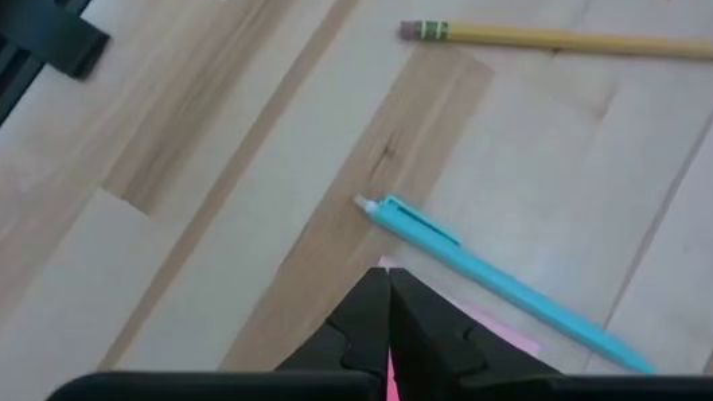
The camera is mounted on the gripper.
What is the depth separation between point <425, 291> and point <221, 137>, the farther of the two? 105 millimetres
Tell me how far into the scene point <706, 4> sits, measured from the camera. 210 millimetres
am i right that point <424, 304> is further from camera than point <540, 67>
(yes/no) no
How far back from the lens is point <250, 213>? 191 millimetres
Range to point <62, 47>? 193 millimetres
